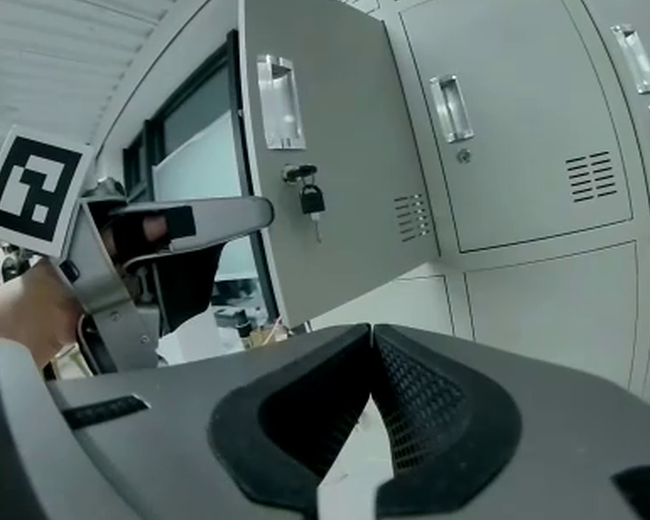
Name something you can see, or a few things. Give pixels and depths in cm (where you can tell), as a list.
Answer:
- closed doors (517, 115): 24.7 cm
- hanging key (306, 196)
- handle (277, 103)

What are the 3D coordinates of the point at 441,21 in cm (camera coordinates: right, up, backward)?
(17.0, 36.7, -25.7)

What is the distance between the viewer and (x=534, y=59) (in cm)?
20.5

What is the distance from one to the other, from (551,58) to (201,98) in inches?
97.32

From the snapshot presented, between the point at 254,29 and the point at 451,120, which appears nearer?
the point at 254,29

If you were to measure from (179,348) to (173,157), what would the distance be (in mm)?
1769

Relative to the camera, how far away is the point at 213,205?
0.548 feet

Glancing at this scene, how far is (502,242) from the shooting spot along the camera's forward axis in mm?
310

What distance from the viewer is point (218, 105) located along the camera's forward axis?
69.12 inches

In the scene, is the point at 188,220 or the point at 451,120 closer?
the point at 188,220

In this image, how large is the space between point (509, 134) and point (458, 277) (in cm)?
22.7

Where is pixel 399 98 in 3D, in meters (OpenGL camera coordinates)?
(0.108, 0.245, -0.326)

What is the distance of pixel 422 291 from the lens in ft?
1.304

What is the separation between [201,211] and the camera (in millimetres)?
161

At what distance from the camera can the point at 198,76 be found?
5.975 ft

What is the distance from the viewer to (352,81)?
0.898 feet

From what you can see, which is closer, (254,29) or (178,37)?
(254,29)

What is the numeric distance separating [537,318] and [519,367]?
13.90 inches
